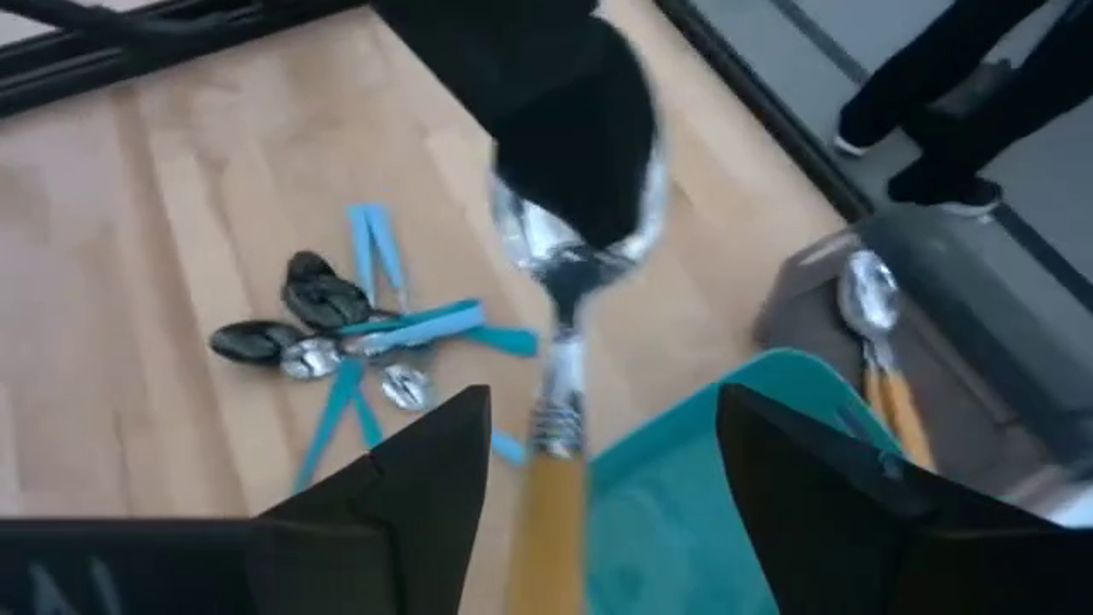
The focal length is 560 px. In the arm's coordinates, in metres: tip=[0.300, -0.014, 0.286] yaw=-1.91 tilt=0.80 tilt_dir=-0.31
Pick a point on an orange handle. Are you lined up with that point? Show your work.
Orange handle: at (547, 511)
Where the gripper would land, going straight down: (576, 525)
Gap right in the image ≈ -0.011 m
Gap up in the image ≈ -0.019 m (measured parallel to the ground, though from here the point appears above the landing spot)
Image right, in the arm's axes = (cos(yaw), sin(yaw)) = (cos(-1.91), sin(-1.91)) = (-0.333, -0.943)
Image up, in the arm's axes = (-sin(yaw), cos(yaw)) = (0.943, -0.333)
Move = gap right * image right + gap up * image up = -0.011 * (-0.333, -0.943) + (-0.019) * (0.943, -0.333) = (-0.014, 0.017) m
Target = tip + move = (0.300, -0.014) + (-0.014, 0.017) = (0.286, 0.003) m
Distance to move = sqrt((-0.014)^2 + 0.017^2) = 0.022 m
Lined up (within 0.02 m)? 0.022 >= 0.02, so no
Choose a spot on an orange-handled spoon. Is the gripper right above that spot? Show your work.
Orange-handled spoon: at (572, 257)
Where the gripper would land, going straight down: (576, 525)
Gap right in the image ≈ -0.006 m
Gap up in the image ≈ 0.037 m
Image right, in the arm's axes = (cos(yaw), sin(yaw)) = (cos(-1.91), sin(-1.91)) = (-0.333, -0.943)
Image up, in the arm's axes = (-sin(yaw), cos(yaw)) = (0.943, -0.333)
Move = gap right * image right + gap up * image up = -0.006 * (-0.333, -0.943) + 0.037 * (0.943, -0.333) = (0.037, -0.007) m
Target = tip + move = (0.300, -0.014) + (0.037, -0.007) = (0.337, -0.021) m
Distance to move = sqrt(0.037^2 + (-0.007)^2) = 0.038 m
Lined up (within 0.02 m)? 0.038 >= 0.02, so no
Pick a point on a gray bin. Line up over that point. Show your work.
Gray bin: at (974, 342)
Where the gripper would land, going straight down: (576, 525)
Gap right in the image ≈ 0.309 m
Gap up in the image ≈ 0.131 m
Image right, in the arm's axes = (cos(yaw), sin(yaw)) = (cos(-1.91), sin(-1.91)) = (-0.333, -0.943)
Image up, in the arm's axes = (-sin(yaw), cos(yaw)) = (0.943, -0.333)
Move = gap right * image right + gap up * image up = 0.309 * (-0.333, -0.943) + 0.131 * (0.943, -0.333) = (0.021, -0.335) m
Target = tip + move = (0.300, -0.014) + (0.021, -0.335) = (0.321, -0.349) m
Distance to move = sqrt(0.021^2 + (-0.335)^2) = 0.336 m
Lined up already (within 0.02 m)? 0.336 >= 0.02, so no
